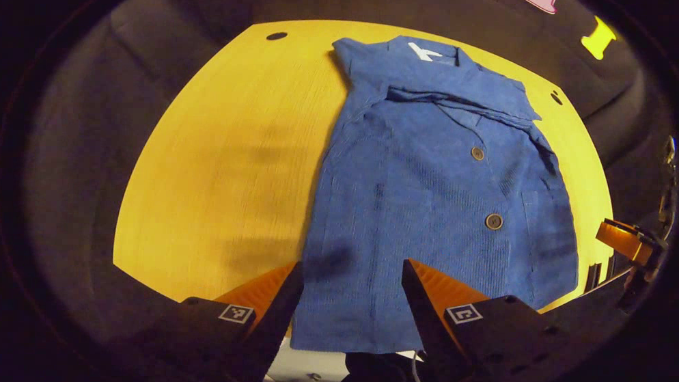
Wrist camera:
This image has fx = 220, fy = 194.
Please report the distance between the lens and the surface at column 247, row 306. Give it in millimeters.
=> 81 millimeters.
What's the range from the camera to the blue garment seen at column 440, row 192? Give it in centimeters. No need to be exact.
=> 22 centimeters.
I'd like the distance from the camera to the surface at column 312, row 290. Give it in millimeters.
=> 183 millimeters.
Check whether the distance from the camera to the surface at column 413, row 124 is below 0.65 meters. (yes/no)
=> Yes.
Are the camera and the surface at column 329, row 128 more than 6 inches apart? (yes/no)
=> Yes.
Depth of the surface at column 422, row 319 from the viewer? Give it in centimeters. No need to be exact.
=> 9 centimeters.
